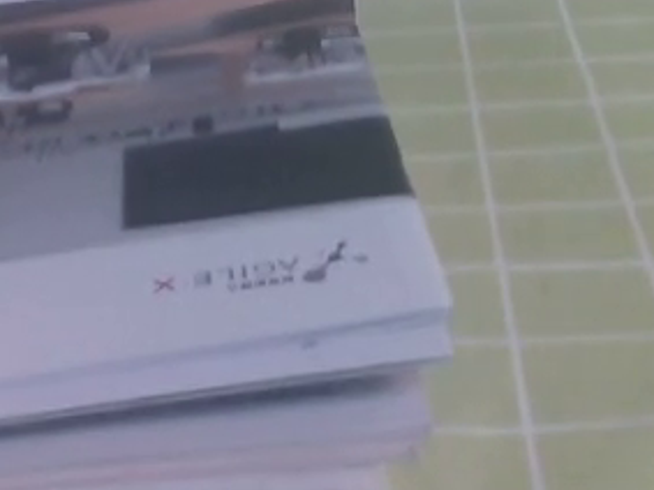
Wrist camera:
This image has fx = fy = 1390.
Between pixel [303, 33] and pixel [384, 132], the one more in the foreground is pixel [384, 132].
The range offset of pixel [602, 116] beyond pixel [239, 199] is 170 mm.
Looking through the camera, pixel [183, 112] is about 423 mm away.
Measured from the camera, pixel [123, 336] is 328 mm away.
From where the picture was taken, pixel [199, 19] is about 489 mm away.
